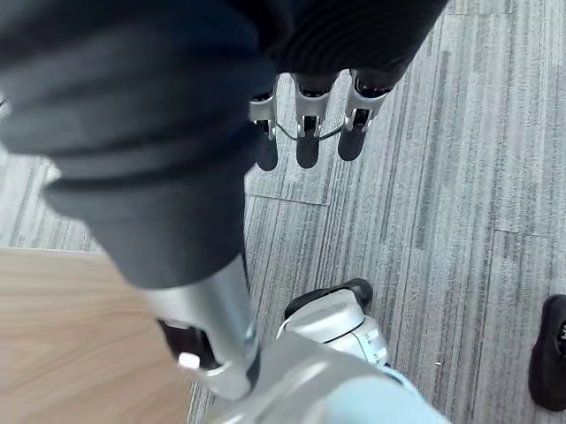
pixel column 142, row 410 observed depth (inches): 17.9
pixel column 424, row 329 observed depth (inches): 20.5
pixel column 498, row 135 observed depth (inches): 21.2
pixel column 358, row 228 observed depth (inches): 23.0
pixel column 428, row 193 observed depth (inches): 22.0
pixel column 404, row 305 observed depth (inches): 21.1
